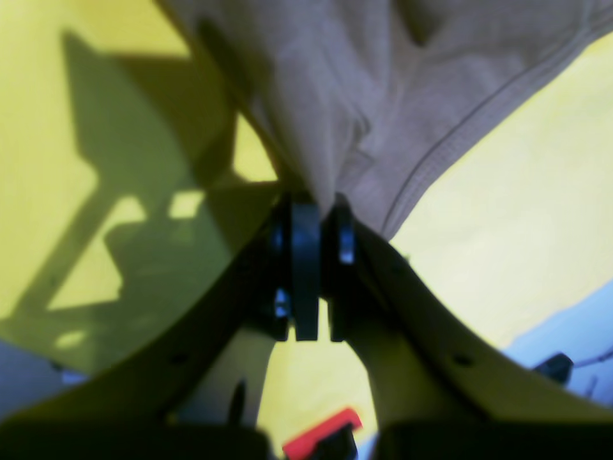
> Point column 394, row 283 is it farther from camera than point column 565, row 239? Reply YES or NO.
NO
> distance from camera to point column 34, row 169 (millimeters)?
100 mm
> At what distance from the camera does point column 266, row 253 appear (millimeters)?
89 mm
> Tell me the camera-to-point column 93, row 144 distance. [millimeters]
102 mm
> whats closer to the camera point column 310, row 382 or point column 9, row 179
Point column 9, row 179
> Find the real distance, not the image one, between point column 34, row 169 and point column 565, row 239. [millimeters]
251 mm
